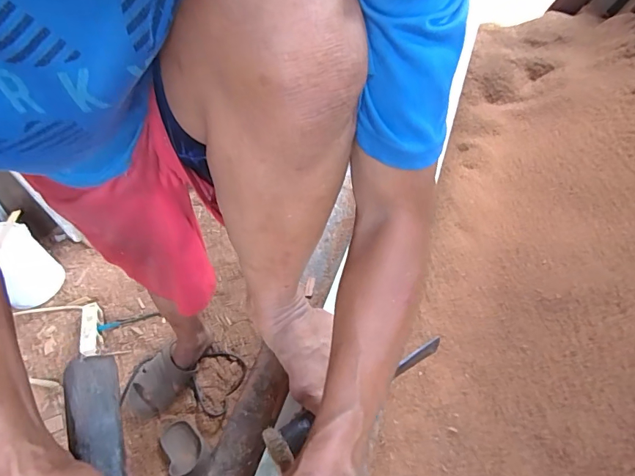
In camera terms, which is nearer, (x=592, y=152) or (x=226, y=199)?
(x=226, y=199)

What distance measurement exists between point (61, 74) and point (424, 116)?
21.9cm

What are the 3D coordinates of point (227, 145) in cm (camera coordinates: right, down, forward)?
(-5.9, -6.1, 27.4)

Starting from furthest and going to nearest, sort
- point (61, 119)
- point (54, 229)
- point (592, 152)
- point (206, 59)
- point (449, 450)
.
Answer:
point (54, 229)
point (592, 152)
point (449, 450)
point (61, 119)
point (206, 59)

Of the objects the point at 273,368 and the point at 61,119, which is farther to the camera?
the point at 273,368

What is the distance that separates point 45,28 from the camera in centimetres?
20.6

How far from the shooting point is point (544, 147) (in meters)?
1.20

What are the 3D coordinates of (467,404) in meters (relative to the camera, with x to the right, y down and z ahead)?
(0.273, 0.304, 0.762)

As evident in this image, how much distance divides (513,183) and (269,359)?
0.87 metres

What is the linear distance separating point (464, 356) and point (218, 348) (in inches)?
26.67

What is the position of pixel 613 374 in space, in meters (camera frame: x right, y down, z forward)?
(0.491, 0.227, 0.701)

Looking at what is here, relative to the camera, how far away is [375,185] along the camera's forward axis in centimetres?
32.5

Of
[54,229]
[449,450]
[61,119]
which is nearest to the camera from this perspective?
[61,119]

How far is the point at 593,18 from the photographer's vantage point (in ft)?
5.38

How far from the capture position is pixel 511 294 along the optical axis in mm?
873

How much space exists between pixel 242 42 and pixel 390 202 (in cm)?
17.1

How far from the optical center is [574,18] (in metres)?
1.69

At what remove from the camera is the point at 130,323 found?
1.17 metres

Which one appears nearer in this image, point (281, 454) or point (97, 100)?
point (97, 100)

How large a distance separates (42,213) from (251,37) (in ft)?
4.52

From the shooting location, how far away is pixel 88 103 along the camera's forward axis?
24.5cm

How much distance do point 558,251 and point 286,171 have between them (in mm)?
816

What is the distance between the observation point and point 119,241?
0.64 metres
